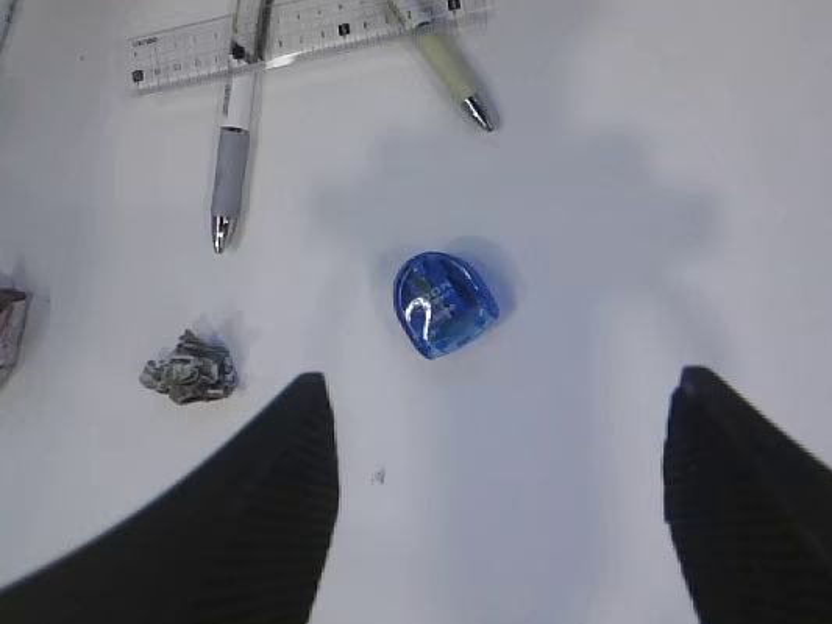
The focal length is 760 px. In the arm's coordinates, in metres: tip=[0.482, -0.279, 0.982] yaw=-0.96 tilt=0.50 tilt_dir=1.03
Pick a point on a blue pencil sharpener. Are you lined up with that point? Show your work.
Blue pencil sharpener: at (445, 306)
Spot straight below the gripper: (586, 304)
Offset right in the picture ≈ -0.054 m
Offset up in the picture ≈ -0.001 m
Picture right, in the arm's axes = (cos(yaw), sin(yaw)) = (cos(-0.96), sin(-0.96)) = (0.574, -0.819)
Picture up, in the arm's axes = (-sin(yaw), cos(yaw)) = (0.819, 0.574)
Move = offset right · picture right + offset up · picture up = -0.054 · (0.574, -0.819) + (-0.001) · (0.819, 0.574) = (-0.032, 0.044) m
Target = tip + move = (0.482, -0.279) + (-0.032, 0.044) = (0.450, -0.235) m
Distance to move = √((-0.032)² + 0.044²) = 0.054 m
Lined up (within 0.02 m)? 0.054 ≥ 0.02, so no
